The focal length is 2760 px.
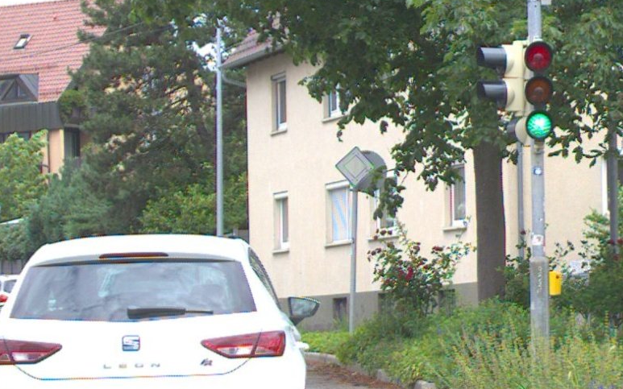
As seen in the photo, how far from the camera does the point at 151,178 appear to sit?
2969 inches

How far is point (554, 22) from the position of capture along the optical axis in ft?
84.2

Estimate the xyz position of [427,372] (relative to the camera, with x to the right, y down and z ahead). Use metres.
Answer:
(1.10, 1.67, 26.10)

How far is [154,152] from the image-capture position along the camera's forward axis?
7918cm

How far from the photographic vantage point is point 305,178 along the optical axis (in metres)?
66.0

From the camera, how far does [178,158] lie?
256 ft

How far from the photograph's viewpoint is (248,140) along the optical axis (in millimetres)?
75332

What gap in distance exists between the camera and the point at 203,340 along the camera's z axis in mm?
13406

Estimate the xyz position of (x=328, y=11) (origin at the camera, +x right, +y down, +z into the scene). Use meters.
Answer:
(0.19, -1.96, 29.81)

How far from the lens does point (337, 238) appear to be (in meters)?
63.6

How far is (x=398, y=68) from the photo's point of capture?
1374 inches
